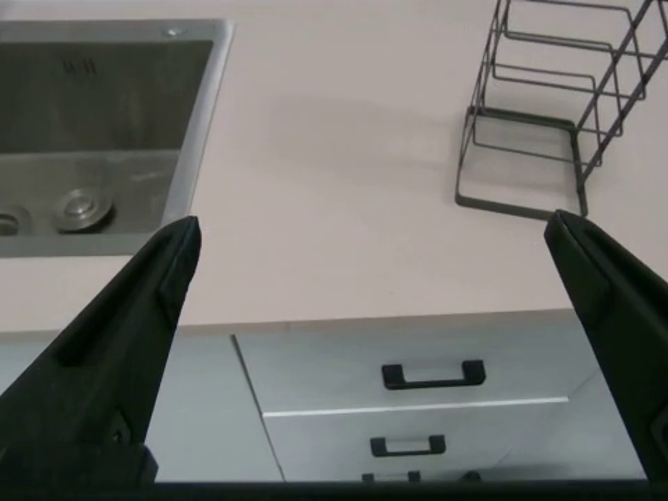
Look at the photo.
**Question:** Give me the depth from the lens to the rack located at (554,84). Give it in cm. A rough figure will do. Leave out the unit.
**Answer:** 54

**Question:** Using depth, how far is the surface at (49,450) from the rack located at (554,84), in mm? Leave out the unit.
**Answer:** 610

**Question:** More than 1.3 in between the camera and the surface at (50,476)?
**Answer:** yes

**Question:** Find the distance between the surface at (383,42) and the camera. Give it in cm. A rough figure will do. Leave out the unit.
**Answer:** 60

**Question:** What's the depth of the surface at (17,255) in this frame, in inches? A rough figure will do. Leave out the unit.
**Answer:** 14

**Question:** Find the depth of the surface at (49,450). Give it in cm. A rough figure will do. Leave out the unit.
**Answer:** 6

